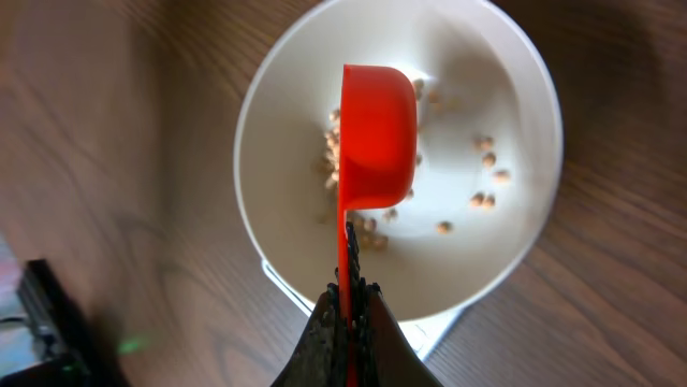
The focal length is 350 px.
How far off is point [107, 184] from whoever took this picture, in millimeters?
Its depth is about 455 mm.
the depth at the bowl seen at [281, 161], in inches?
The camera is 9.1 in from the bowl seen at [281, 161].
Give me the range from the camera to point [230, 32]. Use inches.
Depth: 14.1 in.
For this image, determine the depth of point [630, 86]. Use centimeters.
20.3 cm or so.
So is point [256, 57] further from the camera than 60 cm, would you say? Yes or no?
no
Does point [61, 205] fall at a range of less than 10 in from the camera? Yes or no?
no
